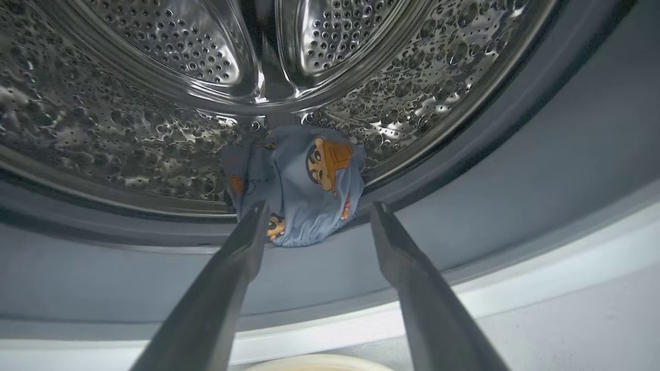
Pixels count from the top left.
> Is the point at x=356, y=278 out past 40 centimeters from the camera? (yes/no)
No
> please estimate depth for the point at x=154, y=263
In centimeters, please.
17.3 centimeters
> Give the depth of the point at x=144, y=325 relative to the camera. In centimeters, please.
15.6 centimeters
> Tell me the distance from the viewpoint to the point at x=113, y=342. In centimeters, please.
14.6 centimeters
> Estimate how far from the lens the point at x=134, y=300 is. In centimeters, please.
16.0 centimeters
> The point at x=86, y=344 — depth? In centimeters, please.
14.0 centimeters
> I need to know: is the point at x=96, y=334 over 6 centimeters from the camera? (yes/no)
Yes
